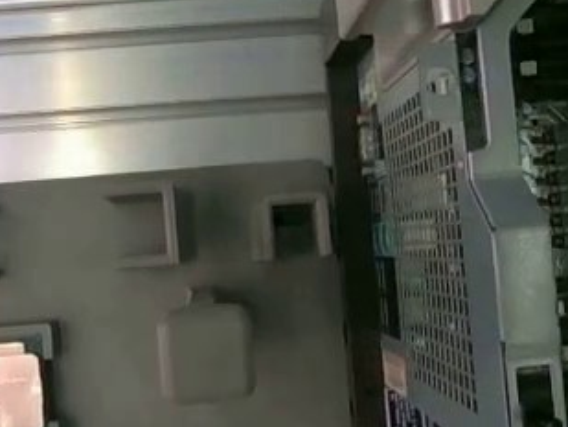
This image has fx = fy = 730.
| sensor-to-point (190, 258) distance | 36 cm |
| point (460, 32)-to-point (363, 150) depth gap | 12 cm |
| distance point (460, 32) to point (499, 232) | 6 cm |
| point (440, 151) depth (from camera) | 25 cm |
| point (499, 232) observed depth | 21 cm |
